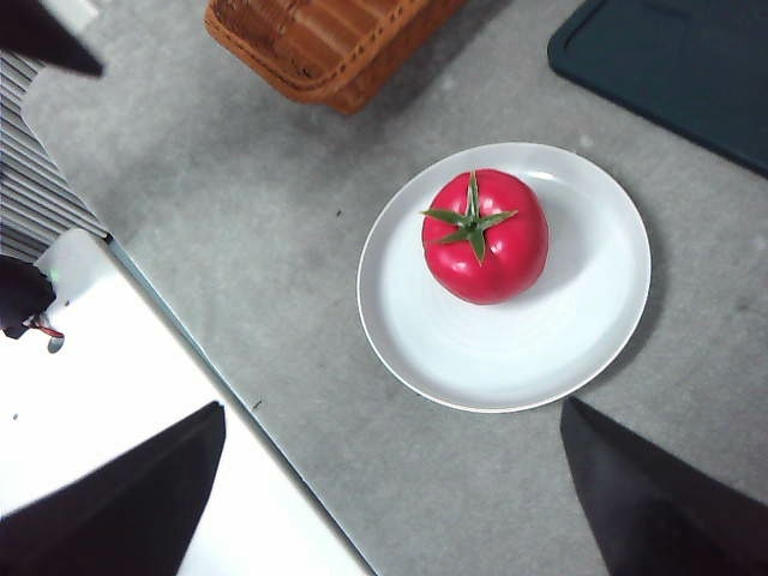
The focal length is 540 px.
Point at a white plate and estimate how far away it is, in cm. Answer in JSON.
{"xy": [521, 353], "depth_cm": 33.6}
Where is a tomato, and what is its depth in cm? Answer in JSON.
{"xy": [484, 231], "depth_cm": 30.3}
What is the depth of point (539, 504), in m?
0.305
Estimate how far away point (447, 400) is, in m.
0.330
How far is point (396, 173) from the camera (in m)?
0.424
